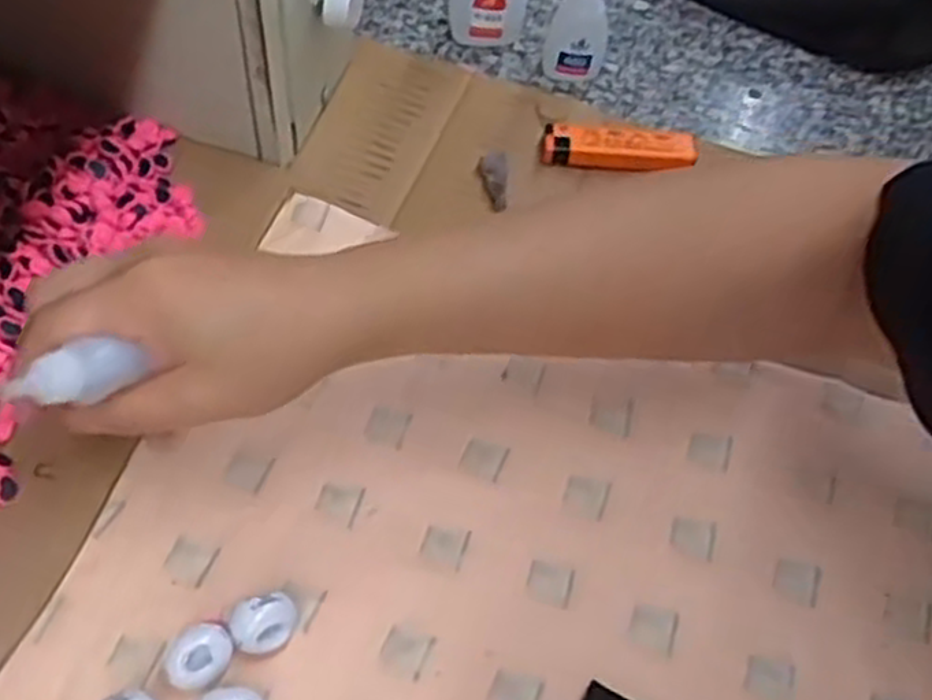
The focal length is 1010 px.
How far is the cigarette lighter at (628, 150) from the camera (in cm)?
54.0
